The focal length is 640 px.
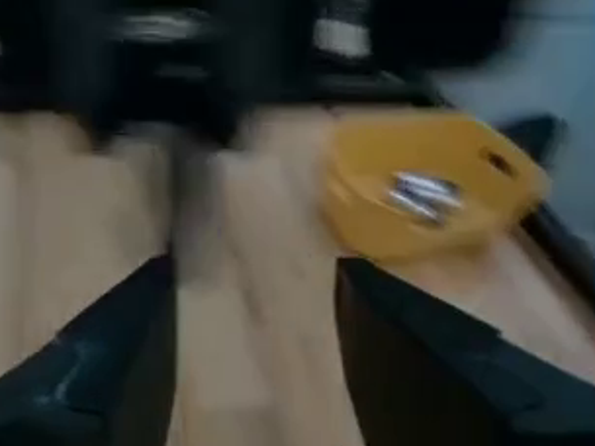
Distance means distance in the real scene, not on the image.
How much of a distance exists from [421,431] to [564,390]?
0.017 metres

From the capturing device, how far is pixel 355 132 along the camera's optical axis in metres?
0.518

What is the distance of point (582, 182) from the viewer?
2238mm

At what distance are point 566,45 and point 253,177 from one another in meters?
2.959

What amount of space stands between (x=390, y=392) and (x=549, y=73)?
301.5cm

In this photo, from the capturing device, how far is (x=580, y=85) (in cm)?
281.0

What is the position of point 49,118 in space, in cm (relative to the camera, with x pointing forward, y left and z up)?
(53.3, 21.9, 9.2)

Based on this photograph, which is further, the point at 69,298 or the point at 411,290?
the point at 69,298

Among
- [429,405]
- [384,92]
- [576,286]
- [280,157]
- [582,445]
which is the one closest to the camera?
[582,445]

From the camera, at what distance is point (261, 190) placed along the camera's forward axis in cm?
52.1

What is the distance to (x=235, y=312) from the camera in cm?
42.3

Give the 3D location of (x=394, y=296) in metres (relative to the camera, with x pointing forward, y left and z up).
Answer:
(0.092, -0.013, -0.010)

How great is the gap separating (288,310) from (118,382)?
0.372m

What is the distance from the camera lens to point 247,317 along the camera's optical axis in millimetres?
421

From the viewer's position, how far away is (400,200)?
0.532 metres

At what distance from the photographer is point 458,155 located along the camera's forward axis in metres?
0.560

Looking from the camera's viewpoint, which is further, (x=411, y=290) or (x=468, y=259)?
(x=468, y=259)

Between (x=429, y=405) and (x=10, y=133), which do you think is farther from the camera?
(x=10, y=133)

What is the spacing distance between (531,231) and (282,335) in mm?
243

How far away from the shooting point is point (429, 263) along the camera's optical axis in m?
0.500

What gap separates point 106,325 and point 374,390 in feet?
0.125

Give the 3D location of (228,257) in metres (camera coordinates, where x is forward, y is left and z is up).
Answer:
(0.458, 0.051, -0.024)

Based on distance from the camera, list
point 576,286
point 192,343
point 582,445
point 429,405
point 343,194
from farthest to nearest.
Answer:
point 576,286
point 343,194
point 192,343
point 429,405
point 582,445
